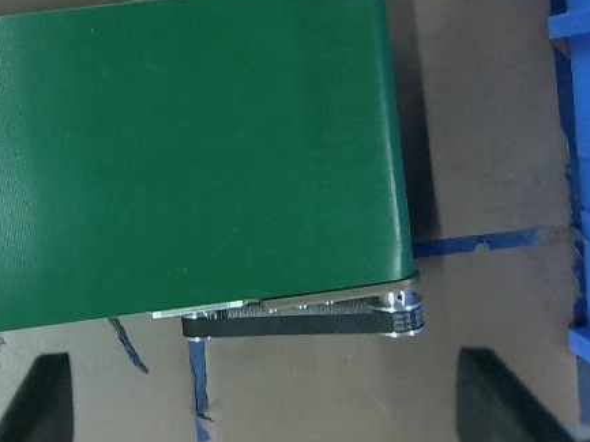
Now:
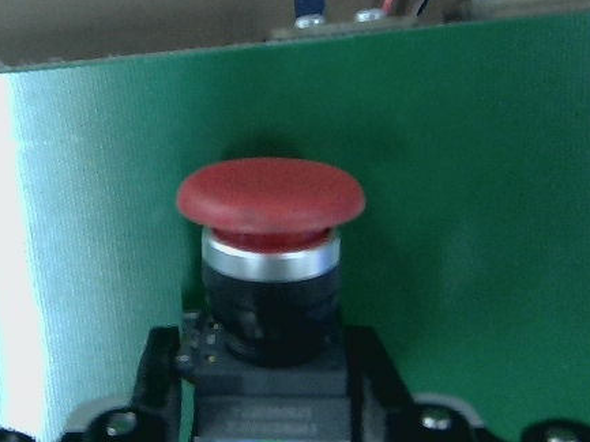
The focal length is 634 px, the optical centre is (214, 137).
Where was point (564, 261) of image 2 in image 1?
[277, 107]
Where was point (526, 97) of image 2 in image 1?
[252, 26]
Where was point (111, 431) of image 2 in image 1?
on the gripper
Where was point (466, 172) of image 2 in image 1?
[227, 64]
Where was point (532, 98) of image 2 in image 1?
[254, 27]
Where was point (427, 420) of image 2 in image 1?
on the gripper
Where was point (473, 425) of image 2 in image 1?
on the gripper
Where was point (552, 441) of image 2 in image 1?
on the gripper
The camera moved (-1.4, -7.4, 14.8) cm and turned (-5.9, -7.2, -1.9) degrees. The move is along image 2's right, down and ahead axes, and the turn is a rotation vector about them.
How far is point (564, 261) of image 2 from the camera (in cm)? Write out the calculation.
Match in image 1: (277, 107)
Lens distortion: small
Corrected for the turn = (277, 107) rotated by (5.9, 7.2, 1.9) degrees = (362, 43)
Parallax in y = 43 - 261 = -218 px
Pixels from centre = 43 - 137 = -94 px
Depth = (focal length * move down - pixels from centre * move ahead) / parallax = (634 * (-7.4) - (-94) * 14.8) / (-218) = (-4691.6 - (-1391.2)) / (-218) = -3300.4 / (-218) = 15.1 cm
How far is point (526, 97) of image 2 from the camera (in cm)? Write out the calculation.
Match in image 1: (252, 26)
Lens distortion: small
Corrected for the turn = (252, 26) rotated by (5.9, 7.2, 1.9) degrees = (340, -42)
Parallax in x = 340 - 526 = -186 px
Pixels from centre = 340 - 214 = 126 px
Depth = (focal length * move right - pixels from centre * move ahead) / parallax = (634 * (-1.4) - 126 * 14.8) / (-186) = (-887.6 - 1864.8) / (-186) = -2752.4 / (-186) = 14.8 cm
